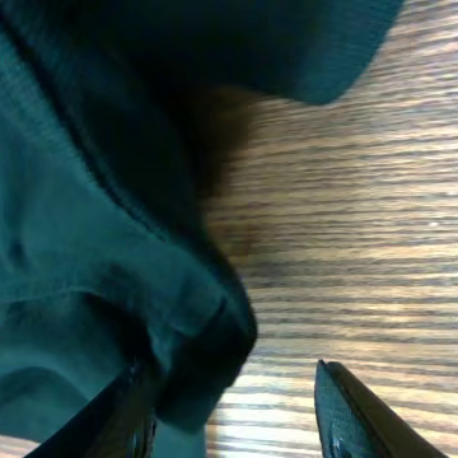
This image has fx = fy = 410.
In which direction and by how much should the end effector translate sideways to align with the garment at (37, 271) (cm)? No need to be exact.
Left: 7 centimeters
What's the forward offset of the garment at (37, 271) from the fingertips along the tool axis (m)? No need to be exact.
0.05 meters
